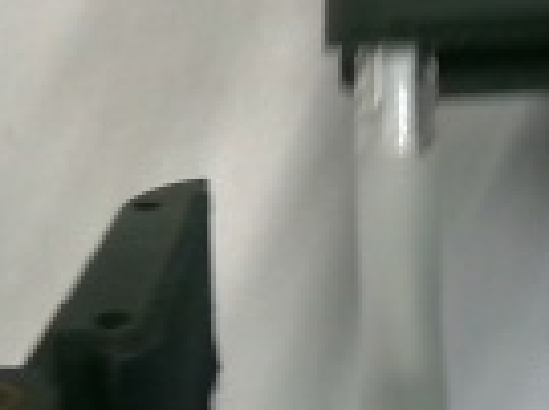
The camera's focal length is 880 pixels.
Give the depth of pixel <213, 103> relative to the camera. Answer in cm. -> 18.0
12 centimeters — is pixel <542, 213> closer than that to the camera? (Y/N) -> N.
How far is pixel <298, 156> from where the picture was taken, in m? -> 0.183
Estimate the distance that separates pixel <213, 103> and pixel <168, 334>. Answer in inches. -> 4.2
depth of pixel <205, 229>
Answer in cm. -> 10.5
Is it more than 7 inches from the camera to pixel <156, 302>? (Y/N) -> N.
